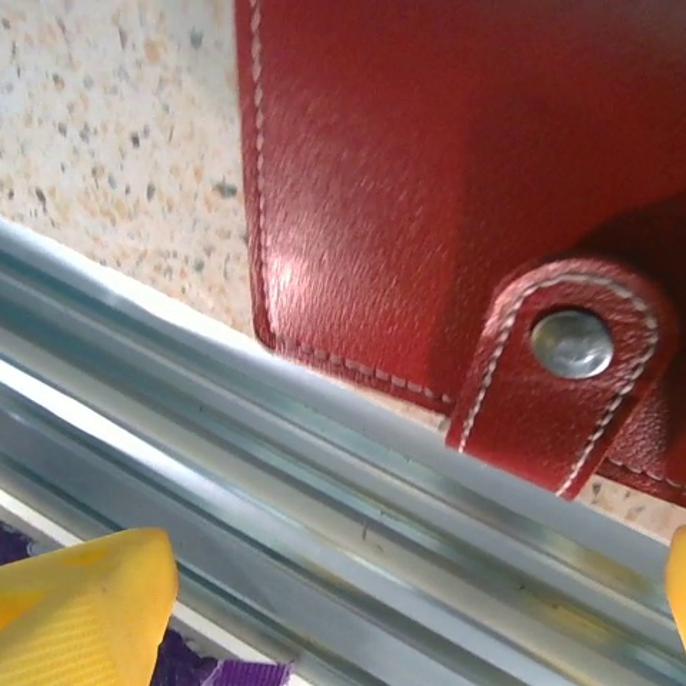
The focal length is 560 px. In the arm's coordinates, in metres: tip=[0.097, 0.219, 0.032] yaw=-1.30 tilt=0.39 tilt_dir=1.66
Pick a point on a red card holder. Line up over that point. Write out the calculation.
Red card holder: at (480, 179)
Spot straight below the gripper: (473, 457)
Error right in the picture ≈ 0.006 m
Error up in the picture ≈ 0.060 m
Picture right, in the arm's axes = (cos(yaw), sin(yaw)) = (cos(-1.30), sin(-1.30)) = (0.267, -0.964)
Picture up, in the arm's axes = (-sin(yaw), cos(yaw)) = (0.964, 0.267)
Move = error right * picture right + error up * picture up = 0.006 * (0.267, -0.964) + 0.060 * (0.964, 0.267) = (0.059, 0.010) m
Target = tip + move = (0.097, 0.219) + (0.059, 0.010) = (0.156, 0.229) m
Distance to move = sqrt(0.059^2 + 0.010^2) = 0.060 m
Lined up before moving (within 0.02 m)? 0.060 >= 0.02, so no
